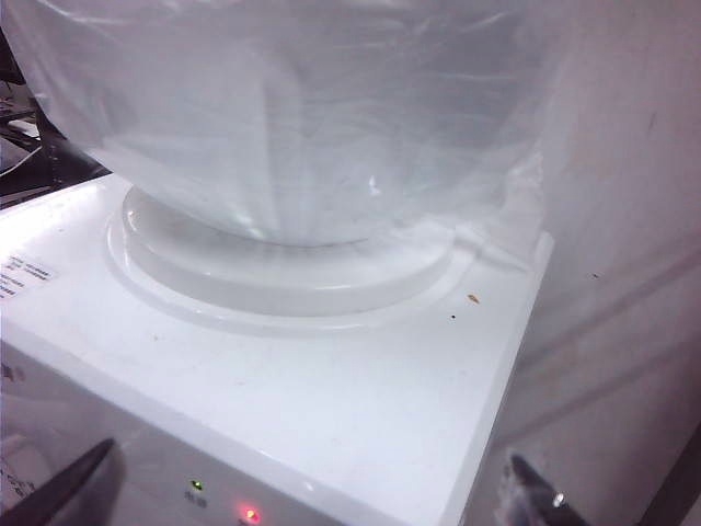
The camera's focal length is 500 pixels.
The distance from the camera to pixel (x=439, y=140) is 18.7 cm.
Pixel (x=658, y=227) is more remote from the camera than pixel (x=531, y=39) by 17.3 cm.
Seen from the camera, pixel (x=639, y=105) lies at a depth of 32.6 cm.
